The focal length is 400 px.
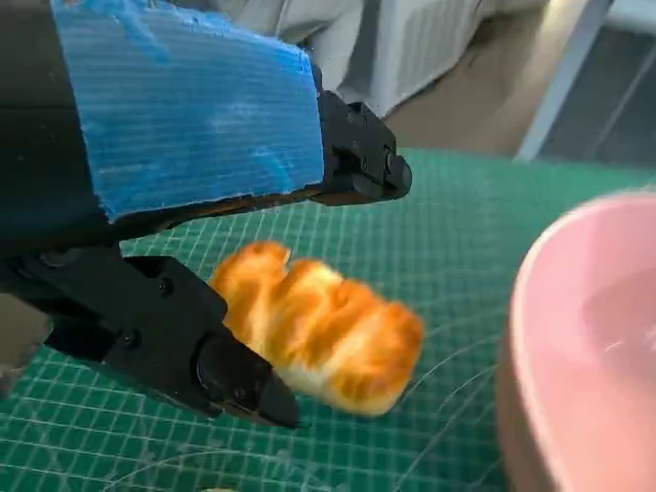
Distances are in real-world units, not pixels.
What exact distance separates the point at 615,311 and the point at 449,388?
0.090 meters

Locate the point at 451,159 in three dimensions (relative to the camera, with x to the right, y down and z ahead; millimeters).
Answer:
(108, -77, 347)

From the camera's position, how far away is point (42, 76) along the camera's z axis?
0.166 feet

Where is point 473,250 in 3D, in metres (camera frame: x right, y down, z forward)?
(0.101, 0.001, 0.278)

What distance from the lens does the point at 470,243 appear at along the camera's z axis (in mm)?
282

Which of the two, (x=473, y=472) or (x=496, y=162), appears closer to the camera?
(x=473, y=472)

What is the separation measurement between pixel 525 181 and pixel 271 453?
0.921 ft

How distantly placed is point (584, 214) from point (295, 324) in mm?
131

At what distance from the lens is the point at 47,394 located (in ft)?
0.665

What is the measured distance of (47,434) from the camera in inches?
7.50

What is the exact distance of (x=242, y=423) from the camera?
0.196 m

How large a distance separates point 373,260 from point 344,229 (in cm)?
3.4

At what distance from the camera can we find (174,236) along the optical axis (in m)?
0.277

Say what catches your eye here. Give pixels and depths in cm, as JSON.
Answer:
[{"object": "golden ridged bread roll", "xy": [323, 328], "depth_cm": 18.8}]

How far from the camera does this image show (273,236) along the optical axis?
28.1 centimetres

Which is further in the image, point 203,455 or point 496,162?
point 496,162

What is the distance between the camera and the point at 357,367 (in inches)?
7.27

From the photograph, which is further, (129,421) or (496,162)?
(496,162)
